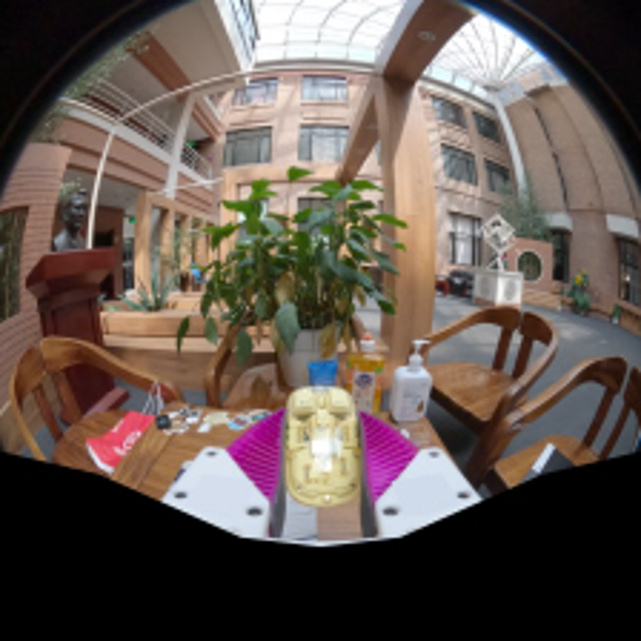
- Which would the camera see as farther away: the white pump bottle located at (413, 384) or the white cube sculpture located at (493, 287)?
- The white cube sculpture is further.
